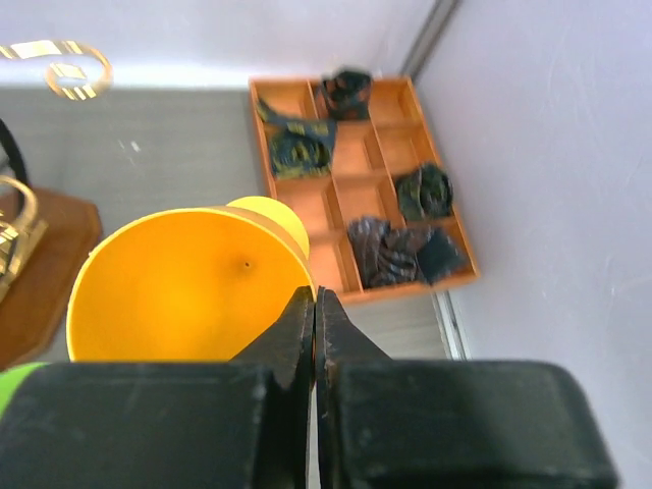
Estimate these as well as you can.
checking depth order, pixel column 117, row 249 or pixel column 406, row 333 nearer the camera?
=> pixel column 117, row 249
Which one is more distant from the lens: pixel column 43, row 146 or pixel column 334, row 58?
=> pixel column 334, row 58
how far apart pixel column 114, row 285 and pixel column 334, row 58
=> 60.9 cm
